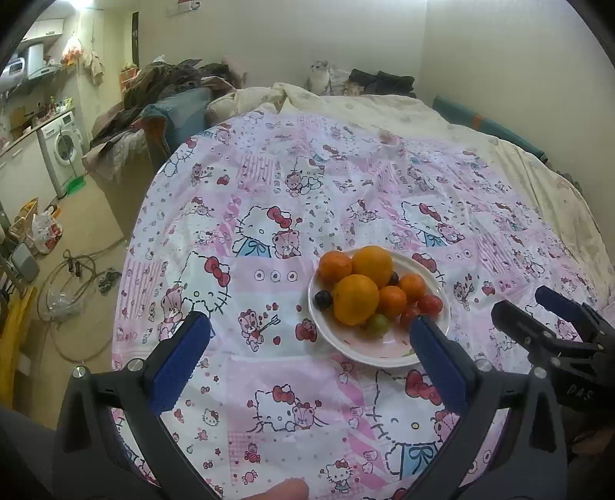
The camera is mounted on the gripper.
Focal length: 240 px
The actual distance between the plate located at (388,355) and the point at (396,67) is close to 1872 millimetres.
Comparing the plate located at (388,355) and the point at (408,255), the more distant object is the point at (408,255).
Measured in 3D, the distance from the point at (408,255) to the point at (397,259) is 36 millimetres.
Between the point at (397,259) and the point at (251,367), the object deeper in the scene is the point at (397,259).
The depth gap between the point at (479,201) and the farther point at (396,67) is 767 millimetres.
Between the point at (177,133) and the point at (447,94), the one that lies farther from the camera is the point at (447,94).
